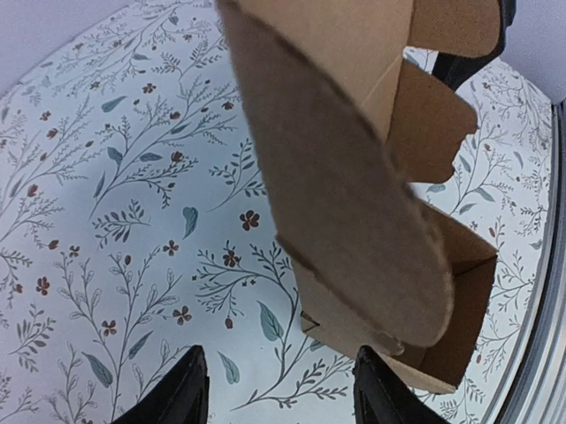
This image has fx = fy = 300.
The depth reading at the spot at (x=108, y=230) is 23.1 cm.
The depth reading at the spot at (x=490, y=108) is 34.5 cm.
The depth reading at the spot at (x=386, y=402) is 6.2 cm.
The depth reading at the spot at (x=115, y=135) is 27.3 cm.
